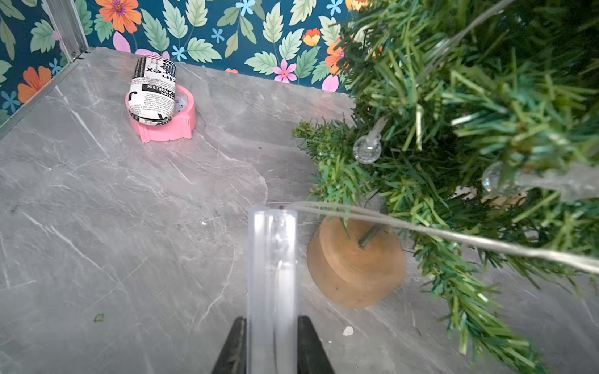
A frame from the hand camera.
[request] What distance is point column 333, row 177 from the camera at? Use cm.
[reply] 15.2 cm.
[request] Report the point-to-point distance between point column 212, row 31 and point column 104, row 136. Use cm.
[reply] 32.7 cm.
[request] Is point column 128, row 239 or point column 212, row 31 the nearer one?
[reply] Point column 128, row 239.
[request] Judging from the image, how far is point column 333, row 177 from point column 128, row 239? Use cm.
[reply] 26.0 cm.
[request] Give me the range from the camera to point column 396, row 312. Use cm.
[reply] 30.8 cm.
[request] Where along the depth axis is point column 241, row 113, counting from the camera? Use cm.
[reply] 47.7 cm.
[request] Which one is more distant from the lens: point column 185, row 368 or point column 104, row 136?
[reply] Point column 104, row 136.
